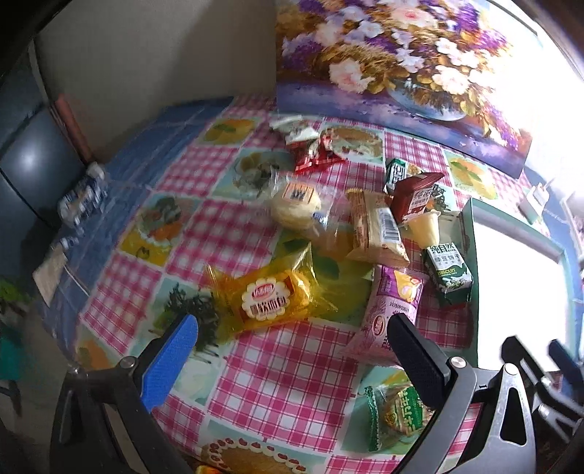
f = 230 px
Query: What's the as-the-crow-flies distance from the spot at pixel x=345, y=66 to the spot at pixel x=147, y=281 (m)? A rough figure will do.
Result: 0.49 metres.
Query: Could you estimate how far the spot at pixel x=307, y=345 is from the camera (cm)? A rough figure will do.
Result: 20 centimetres.
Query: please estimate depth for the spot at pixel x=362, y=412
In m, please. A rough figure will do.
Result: 0.16 metres.
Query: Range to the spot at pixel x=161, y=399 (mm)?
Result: 61 millimetres.
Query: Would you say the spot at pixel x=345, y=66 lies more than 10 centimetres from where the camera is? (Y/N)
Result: Y.
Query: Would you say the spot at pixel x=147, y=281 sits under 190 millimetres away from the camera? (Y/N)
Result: N.
